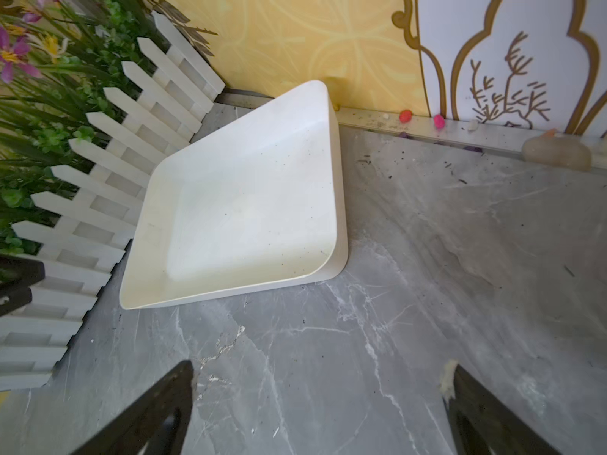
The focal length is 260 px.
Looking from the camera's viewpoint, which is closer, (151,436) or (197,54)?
(151,436)

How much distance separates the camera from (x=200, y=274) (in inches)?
11.98

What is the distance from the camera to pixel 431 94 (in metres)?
0.222

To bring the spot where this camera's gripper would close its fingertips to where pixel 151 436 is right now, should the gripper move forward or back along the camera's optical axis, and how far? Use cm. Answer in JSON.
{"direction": "back", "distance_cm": 1.8}

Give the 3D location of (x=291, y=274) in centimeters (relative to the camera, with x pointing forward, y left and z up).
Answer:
(24.5, 1.1, -4.2)

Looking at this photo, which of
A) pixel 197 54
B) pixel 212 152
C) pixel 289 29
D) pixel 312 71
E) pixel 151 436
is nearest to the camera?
pixel 151 436

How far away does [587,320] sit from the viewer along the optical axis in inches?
5.52

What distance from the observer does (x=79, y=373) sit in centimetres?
35.1

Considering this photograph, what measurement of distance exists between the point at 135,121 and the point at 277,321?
13.32 inches

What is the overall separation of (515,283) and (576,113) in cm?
11.8

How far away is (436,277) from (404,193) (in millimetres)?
73

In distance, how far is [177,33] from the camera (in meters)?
0.369

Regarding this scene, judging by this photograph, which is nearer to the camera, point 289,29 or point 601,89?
point 601,89

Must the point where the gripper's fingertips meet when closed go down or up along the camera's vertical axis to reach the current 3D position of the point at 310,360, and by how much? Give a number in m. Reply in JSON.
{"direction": "down", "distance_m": 0.049}

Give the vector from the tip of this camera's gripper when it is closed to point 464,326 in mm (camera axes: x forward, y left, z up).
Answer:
(72, -99, -10)

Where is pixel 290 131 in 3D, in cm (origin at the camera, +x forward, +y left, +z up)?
(31.6, 1.5, 11.1)

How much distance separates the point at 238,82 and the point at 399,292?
0.369 meters

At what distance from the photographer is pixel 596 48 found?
140mm

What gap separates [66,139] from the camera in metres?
0.338

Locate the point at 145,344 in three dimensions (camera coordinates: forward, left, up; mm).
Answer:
(306, 187, -129)

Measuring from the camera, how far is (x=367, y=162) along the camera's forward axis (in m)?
0.251

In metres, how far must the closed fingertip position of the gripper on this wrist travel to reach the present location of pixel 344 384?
0.112

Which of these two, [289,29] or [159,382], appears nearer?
[159,382]

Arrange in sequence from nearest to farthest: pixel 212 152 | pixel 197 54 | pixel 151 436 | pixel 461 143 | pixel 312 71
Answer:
pixel 151 436 → pixel 461 143 → pixel 312 71 → pixel 212 152 → pixel 197 54

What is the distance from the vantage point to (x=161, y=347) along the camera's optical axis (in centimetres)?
29.2

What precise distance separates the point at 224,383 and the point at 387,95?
0.981 feet
